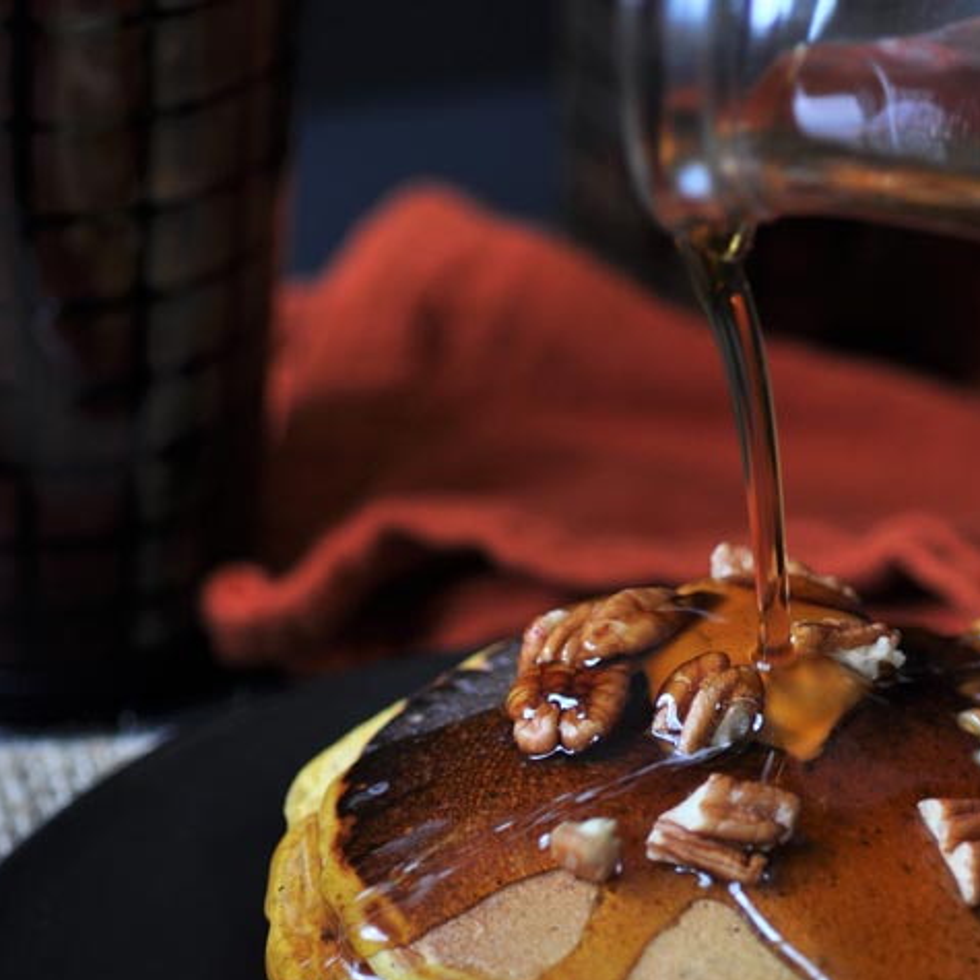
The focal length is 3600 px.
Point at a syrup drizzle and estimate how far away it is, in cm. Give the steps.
Position in the image: (749, 421)
Edge pixels: (712, 236), (782, 652)
Apparent size = sqrt((782 - 712)^2 + (652 - 236)^2) = 422 px
Real size ≈ 4.7 cm
Distance = focal length * real size / apparent size = 3600 * 4.7 / 422 = 40.1 cm
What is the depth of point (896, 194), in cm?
40.6
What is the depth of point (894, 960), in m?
0.365
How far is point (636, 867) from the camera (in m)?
0.373
